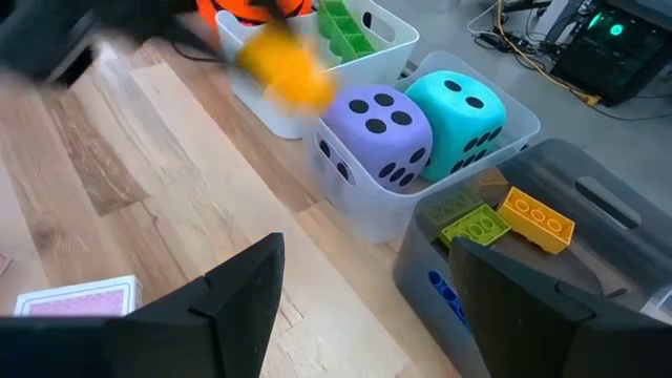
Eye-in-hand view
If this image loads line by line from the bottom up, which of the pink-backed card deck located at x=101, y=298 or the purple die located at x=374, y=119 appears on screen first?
the pink-backed card deck
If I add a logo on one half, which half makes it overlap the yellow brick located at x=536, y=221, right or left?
right
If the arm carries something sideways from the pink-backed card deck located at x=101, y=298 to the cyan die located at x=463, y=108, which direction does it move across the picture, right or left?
right
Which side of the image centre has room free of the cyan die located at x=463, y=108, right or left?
left
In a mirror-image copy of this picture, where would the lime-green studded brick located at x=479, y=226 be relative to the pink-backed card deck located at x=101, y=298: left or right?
left
